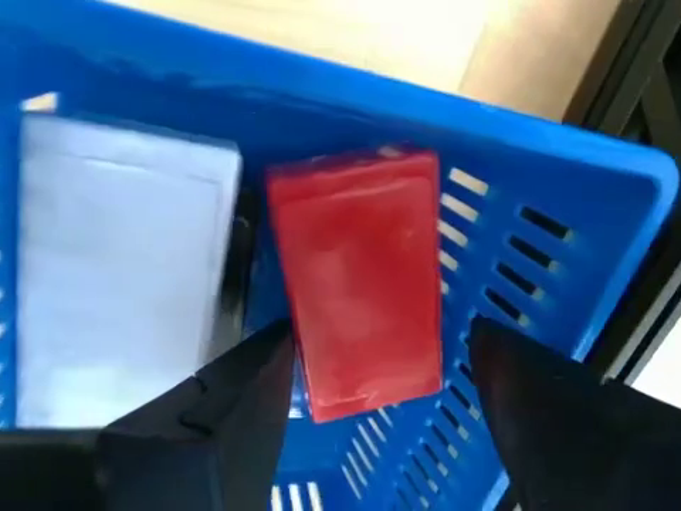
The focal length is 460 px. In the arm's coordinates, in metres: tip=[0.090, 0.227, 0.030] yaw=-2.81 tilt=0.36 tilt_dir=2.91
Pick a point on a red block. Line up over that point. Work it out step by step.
Red block: pixel (356, 270)
Where the gripper would land: (380, 335)
Error right in the picture ≈ -0.005 m
Error up in the picture ≈ 0.019 m
Picture right, in the arm's axes = (cos(yaw), sin(yaw)) = (cos(-2.81), sin(-2.81)) = (-0.946, -0.326)
Picture up, in the arm's axes = (-sin(yaw), cos(yaw)) = (0.326, -0.946)
Move = error right · picture right + error up · picture up = -0.005 · (-0.946, -0.326) + 0.019 · (0.326, -0.946) = (0.011, -0.016) m
Target = tip + move = (0.090, 0.227) + (0.011, -0.016) = (0.101, 0.211) m
Distance to move = √(0.011² + (-0.016)²) = 0.019 m
Lined up to begin with (within 0.02 m)? 0.019 < 0.02, so yes
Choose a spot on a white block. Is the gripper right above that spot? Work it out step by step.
White block: pixel (124, 270)
Where the gripper would land: (380, 335)
Error right in the picture ≈ -0.053 m
Error up in the picture ≈ 0.020 m
Picture right, in the arm's axes = (cos(yaw), sin(yaw)) = (cos(-2.81), sin(-2.81)) = (-0.946, -0.326)
Picture up, in the arm's axes = (-sin(yaw), cos(yaw)) = (0.326, -0.946)
Move = error right · picture right + error up · picture up = -0.053 · (-0.946, -0.326) + 0.020 · (0.326, -0.946) = (0.057, -0.002) m
Target = tip + move = (0.090, 0.227) + (0.057, -0.002) = (0.147, 0.225) m
Distance to move = √(0.057² + (-0.002)²) = 0.057 m
Lined up (within 0.02 m)? 0.057 ≥ 0.02, so no
